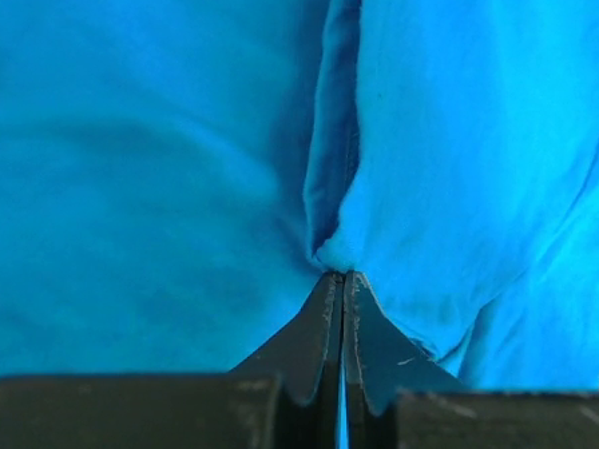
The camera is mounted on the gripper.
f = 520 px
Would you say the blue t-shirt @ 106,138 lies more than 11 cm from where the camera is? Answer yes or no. Yes
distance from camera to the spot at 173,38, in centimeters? 15.0 cm
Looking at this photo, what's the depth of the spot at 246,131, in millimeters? 162 mm
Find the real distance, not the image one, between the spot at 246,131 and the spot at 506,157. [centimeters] 10.9 cm
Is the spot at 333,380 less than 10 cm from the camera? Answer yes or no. Yes
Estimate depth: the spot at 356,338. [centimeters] 9.6 cm
